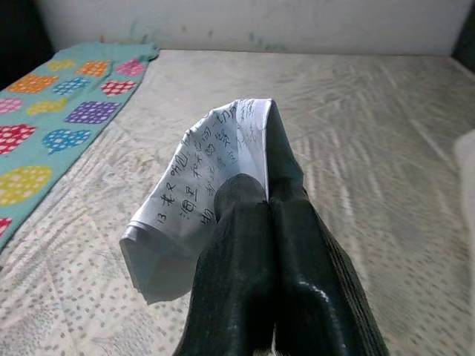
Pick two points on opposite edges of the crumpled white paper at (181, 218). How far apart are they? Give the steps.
Physical span ≈ 7.1 cm
Opposite edges: (132, 280), (270, 108)
Span in pixels = √((270 − 132)² + (280 − 108)²) = 221 px
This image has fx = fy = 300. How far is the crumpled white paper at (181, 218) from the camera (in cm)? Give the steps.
Depth = focal length × physical span ÷ span in pixels = 300 × 7.1 ÷ 221 = 9.6 cm
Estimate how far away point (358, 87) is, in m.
1.047
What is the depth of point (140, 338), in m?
0.432
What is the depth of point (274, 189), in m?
0.103
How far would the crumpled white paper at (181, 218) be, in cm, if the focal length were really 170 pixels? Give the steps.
Depth = focal length × physical span ÷ span in pixels = 170 × 7.1 ÷ 221 = 5.5 cm
